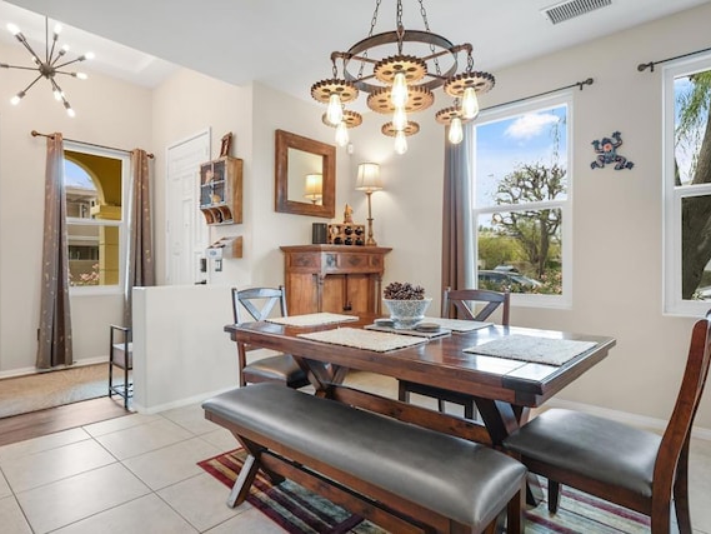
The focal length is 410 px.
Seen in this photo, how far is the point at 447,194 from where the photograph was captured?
3694 mm

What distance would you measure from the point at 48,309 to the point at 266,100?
3.03 m

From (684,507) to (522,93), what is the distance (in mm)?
2996

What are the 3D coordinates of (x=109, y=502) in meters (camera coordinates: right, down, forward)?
(-1.16, 1.11, 1.93)

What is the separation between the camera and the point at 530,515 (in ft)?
6.10

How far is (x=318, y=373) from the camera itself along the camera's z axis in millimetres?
2264

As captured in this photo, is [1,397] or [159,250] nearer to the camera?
[1,397]

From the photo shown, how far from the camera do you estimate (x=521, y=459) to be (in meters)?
1.57

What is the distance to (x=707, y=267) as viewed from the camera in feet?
8.99

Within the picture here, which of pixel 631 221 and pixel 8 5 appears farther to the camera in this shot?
pixel 8 5

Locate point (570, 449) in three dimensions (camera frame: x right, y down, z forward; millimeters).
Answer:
(776, 659, 1499)

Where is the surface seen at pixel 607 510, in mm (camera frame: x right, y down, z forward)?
(1149, 1109, 1890)

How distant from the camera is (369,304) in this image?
4329 mm

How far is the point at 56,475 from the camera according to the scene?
2169 millimetres

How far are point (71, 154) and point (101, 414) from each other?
10.1 ft

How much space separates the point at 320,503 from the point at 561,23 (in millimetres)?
3344

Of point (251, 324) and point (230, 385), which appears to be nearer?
point (251, 324)

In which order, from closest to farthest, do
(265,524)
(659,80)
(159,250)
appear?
1. (265,524)
2. (659,80)
3. (159,250)

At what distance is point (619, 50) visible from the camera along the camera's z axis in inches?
116

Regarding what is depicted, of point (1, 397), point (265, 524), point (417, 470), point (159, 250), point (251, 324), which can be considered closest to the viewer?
point (417, 470)

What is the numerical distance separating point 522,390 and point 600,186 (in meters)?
2.40

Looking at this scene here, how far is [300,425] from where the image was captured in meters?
1.64

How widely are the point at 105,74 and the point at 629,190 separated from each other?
17.7ft
